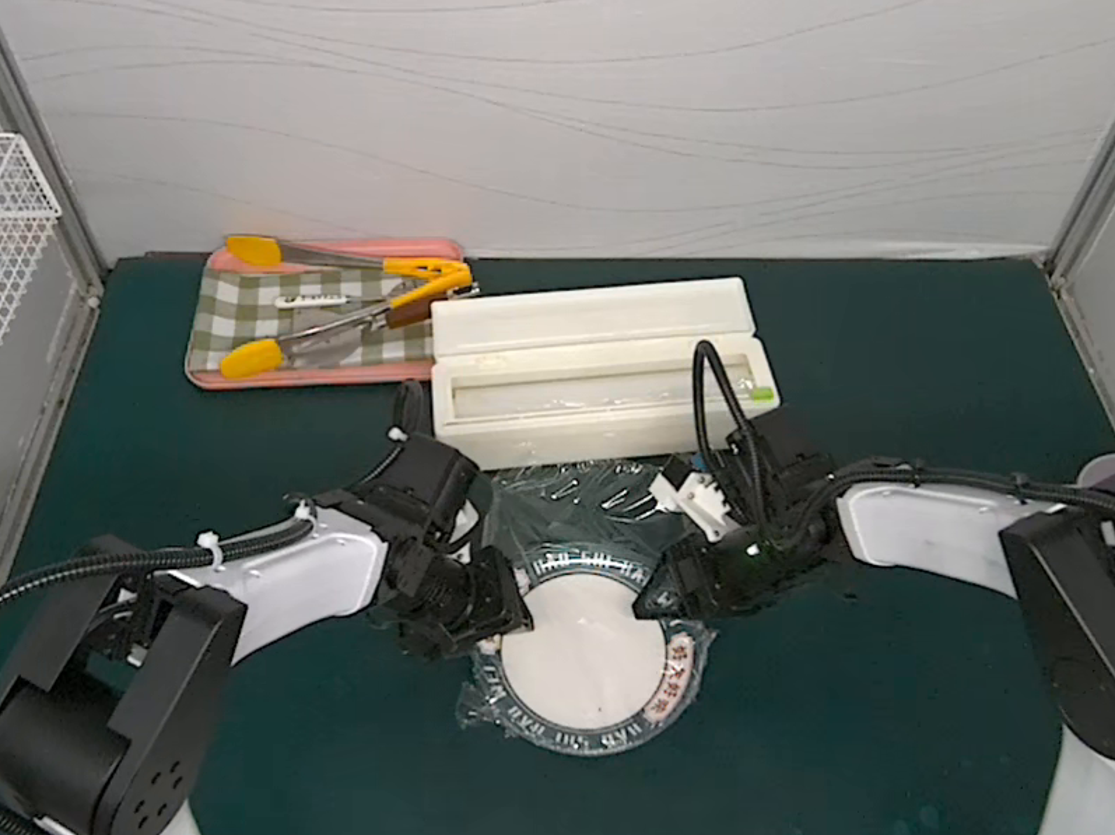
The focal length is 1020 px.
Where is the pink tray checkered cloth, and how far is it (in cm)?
(318, 316), 117.2 cm
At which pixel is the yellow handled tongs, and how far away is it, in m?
(410, 288), 1.164 m
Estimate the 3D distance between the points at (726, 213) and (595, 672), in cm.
57.8
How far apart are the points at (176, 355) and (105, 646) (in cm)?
65.5
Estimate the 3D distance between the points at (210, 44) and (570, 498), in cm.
58.4
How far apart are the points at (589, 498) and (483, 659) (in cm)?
20.0
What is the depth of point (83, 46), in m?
1.035
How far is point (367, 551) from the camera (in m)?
0.660
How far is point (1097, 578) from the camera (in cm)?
57.0
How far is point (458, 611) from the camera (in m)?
0.809
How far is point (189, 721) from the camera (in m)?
0.472
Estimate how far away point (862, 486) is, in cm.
69.6
